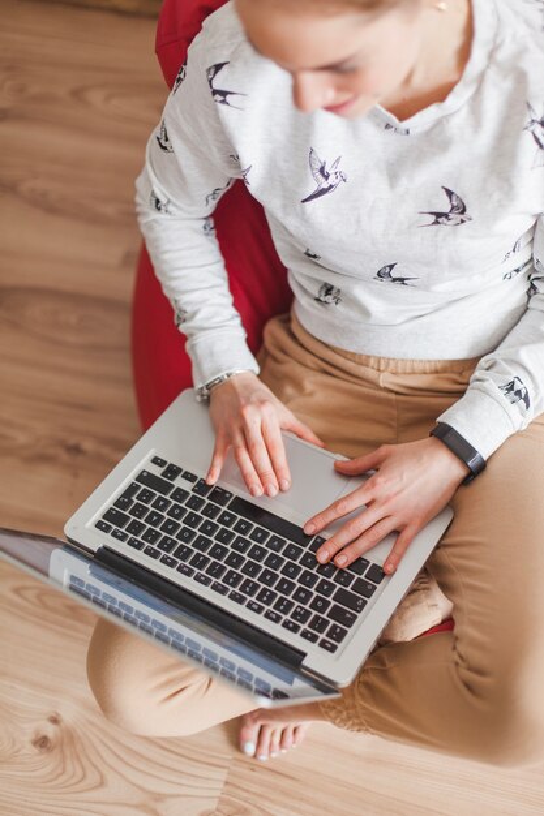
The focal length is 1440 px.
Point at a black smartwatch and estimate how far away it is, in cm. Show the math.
Pixel: (461, 450)
Edges: (437, 424), (480, 472)
Span in the image = √((480 - 437)² + (472 - 424)²) = 64 px
Physical span ≈ 6.3 cm
Depth = focal length × physical span / span in the image = 1440 × 6.3 / 64 = 141.8 cm
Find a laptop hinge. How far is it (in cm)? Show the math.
Pixel: (201, 609)
Edges: (97, 552), (300, 664)
Span in the image = √((300 - 97)² + (664 - 552)²) = 232 px
Physical span ≈ 22.2 cm
Depth = focal length × physical span / span in the image = 1440 × 22.2 / 232 = 137.8 cm
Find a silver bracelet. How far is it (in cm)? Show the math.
Pixel: (215, 382)
Edges: (195, 396), (251, 369)
Span in the image = √((251 - 195)² + (396 - 369)²) = 62 px
Physical span ≈ 6.6 cm
Depth = focal length × physical span / span in the image = 1440 × 6.6 / 62 = 153.3 cm
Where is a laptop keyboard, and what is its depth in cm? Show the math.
Pixel: (241, 553)
Edges: (121, 493), (359, 613)
Span in the image = √((359 - 121)² + (613 - 493)²) = 267 px
Physical span ≈ 26.1 cm
Depth = focal length × physical span / span in the image = 1440 × 26.1 / 267 = 140.8 cm
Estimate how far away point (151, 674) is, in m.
1.505
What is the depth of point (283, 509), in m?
1.434
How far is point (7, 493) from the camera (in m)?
1.849
